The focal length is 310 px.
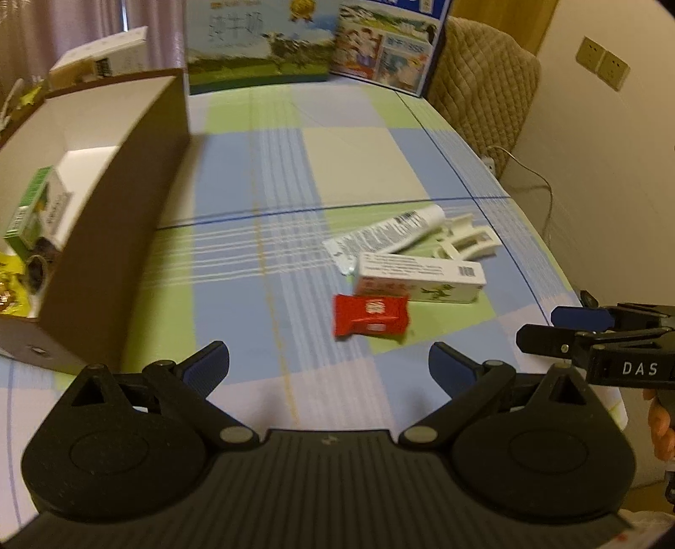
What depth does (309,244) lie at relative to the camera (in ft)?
1.011

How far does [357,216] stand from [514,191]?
2.694 ft

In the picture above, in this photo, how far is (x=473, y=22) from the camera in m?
0.517

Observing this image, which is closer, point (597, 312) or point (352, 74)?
point (597, 312)

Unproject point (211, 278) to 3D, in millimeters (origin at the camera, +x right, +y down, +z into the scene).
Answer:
(-107, 10, 269)

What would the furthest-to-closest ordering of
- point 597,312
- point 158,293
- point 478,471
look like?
point 158,293, point 597,312, point 478,471

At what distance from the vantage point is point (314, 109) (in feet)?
1.521

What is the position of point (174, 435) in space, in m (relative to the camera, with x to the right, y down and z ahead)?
(-0.033, 0.035, 0.053)

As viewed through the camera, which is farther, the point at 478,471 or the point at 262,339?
the point at 262,339

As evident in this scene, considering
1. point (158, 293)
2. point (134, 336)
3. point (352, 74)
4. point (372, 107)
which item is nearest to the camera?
point (134, 336)

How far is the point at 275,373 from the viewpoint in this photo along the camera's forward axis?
0.229 m

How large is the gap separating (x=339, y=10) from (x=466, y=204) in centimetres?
39.8

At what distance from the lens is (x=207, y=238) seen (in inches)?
11.56

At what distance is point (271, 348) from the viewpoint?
0.792 feet

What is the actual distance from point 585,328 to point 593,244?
2.255 feet

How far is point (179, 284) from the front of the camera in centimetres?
26.0

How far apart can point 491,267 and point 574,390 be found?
0.952 ft

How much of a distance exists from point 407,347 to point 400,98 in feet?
1.626

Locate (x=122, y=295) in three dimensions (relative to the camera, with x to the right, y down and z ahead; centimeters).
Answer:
(-17.0, 2.3, 21.7)

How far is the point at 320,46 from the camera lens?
46.4 cm

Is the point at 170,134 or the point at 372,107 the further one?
the point at 372,107

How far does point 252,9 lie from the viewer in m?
0.363

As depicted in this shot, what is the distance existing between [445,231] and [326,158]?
176 mm
